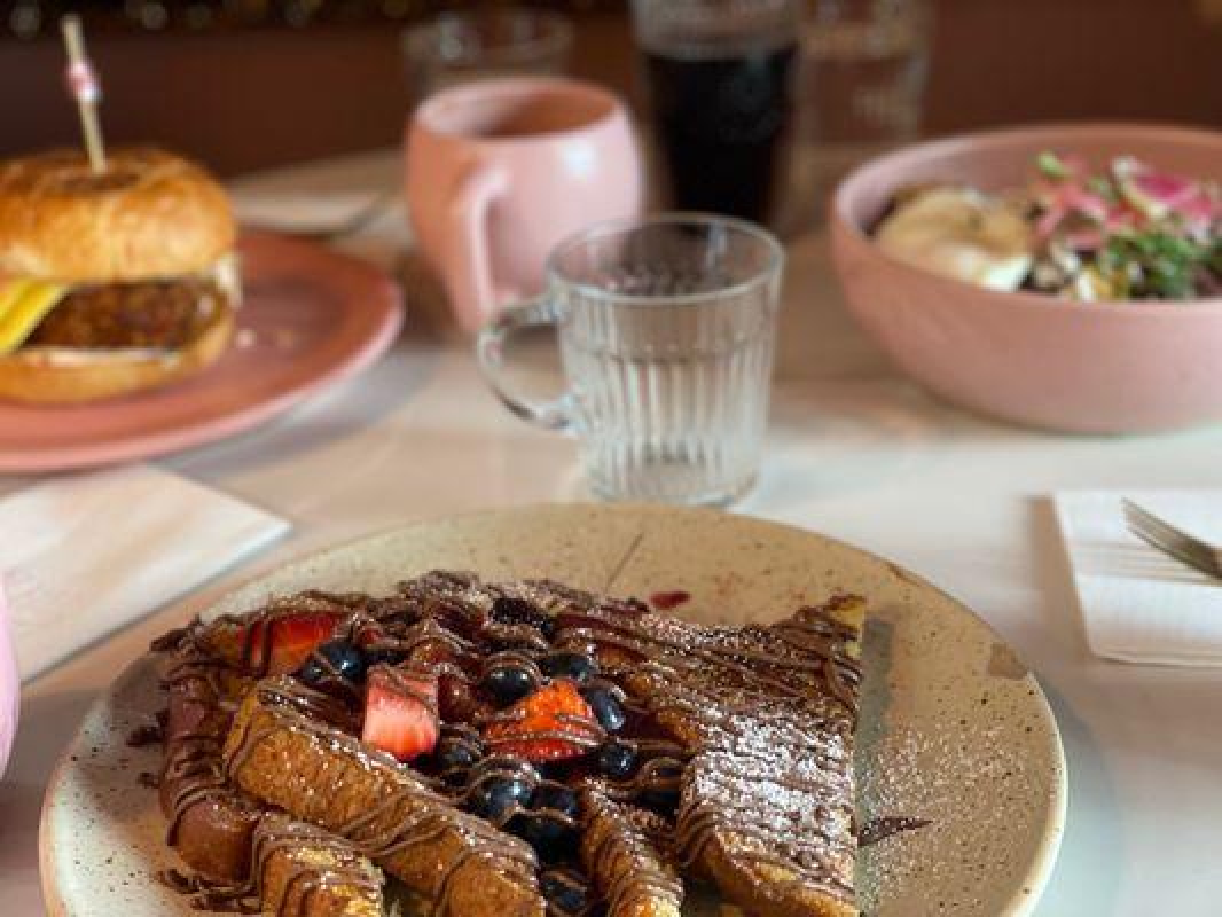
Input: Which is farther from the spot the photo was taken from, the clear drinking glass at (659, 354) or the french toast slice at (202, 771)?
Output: the clear drinking glass
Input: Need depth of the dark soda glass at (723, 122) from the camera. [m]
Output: about 1.07m
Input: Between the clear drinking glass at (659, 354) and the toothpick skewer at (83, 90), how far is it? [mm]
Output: about 267mm
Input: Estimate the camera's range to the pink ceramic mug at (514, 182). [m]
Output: about 1.00m
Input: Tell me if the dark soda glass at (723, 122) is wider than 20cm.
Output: no
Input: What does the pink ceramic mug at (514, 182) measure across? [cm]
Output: about 10cm
